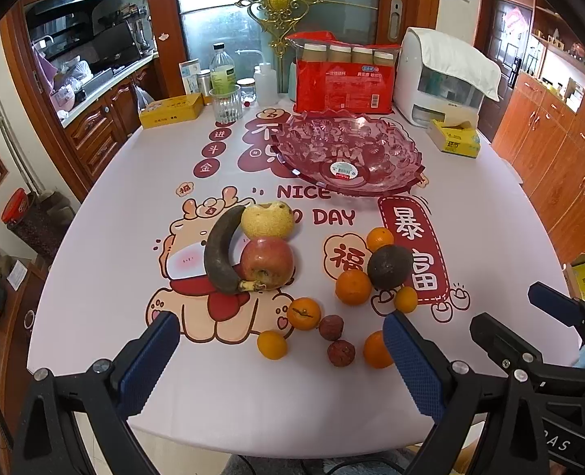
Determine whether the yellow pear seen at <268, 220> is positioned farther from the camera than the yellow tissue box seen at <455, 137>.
no
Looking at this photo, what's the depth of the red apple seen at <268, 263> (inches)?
It's 11.1 in away.
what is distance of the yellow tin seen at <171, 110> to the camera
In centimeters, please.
57.9 cm or so.
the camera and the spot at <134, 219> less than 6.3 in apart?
no
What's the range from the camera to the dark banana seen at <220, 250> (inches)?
Roughly 12.7 in from the viewpoint.
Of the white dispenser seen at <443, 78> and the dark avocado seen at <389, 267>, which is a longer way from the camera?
Probably the white dispenser.
